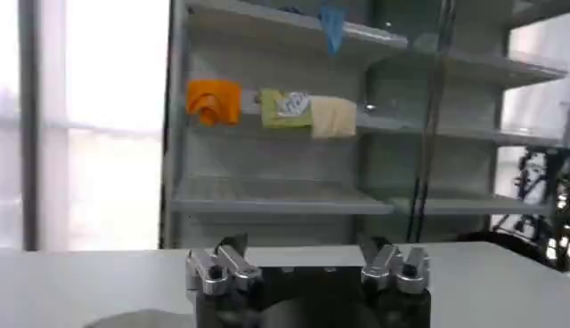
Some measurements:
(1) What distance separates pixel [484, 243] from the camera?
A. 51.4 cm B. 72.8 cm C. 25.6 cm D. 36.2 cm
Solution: B. 72.8 cm
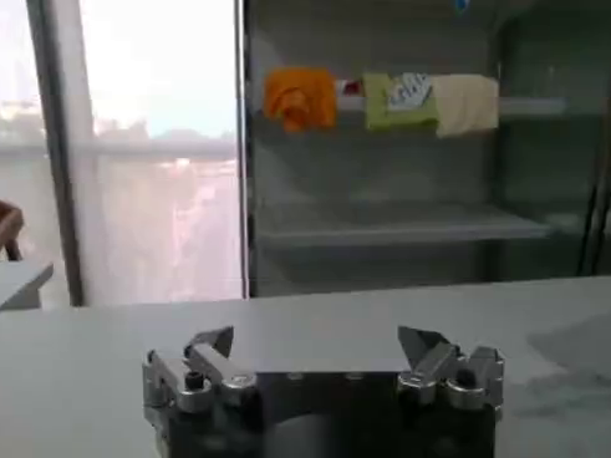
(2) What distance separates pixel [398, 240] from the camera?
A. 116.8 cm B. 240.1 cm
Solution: A. 116.8 cm
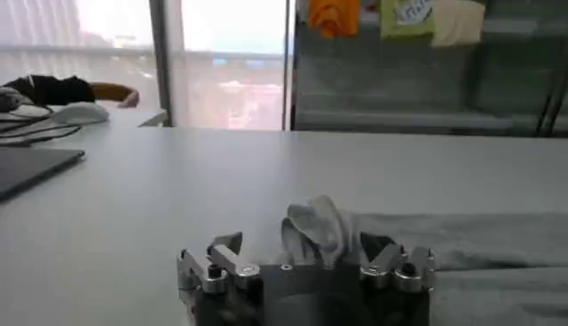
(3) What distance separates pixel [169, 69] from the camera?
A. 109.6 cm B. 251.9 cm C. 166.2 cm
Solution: C. 166.2 cm
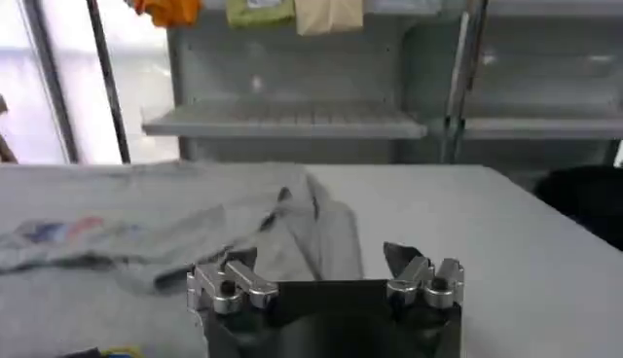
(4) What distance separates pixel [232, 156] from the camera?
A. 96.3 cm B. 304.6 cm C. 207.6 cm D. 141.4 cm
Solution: D. 141.4 cm
